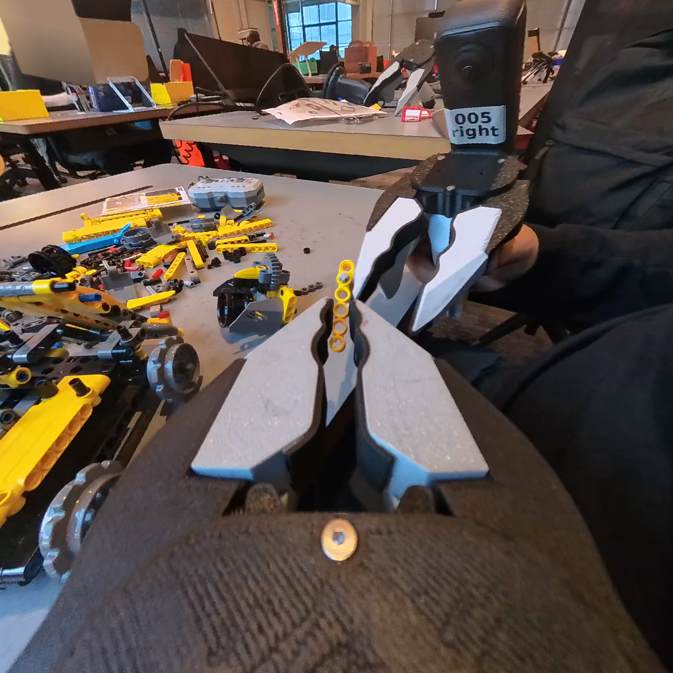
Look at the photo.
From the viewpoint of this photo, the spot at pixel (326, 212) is 17.4 inches away.
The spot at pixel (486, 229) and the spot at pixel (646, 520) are 5.9 inches apart.
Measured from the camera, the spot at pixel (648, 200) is 23.3 inches away.
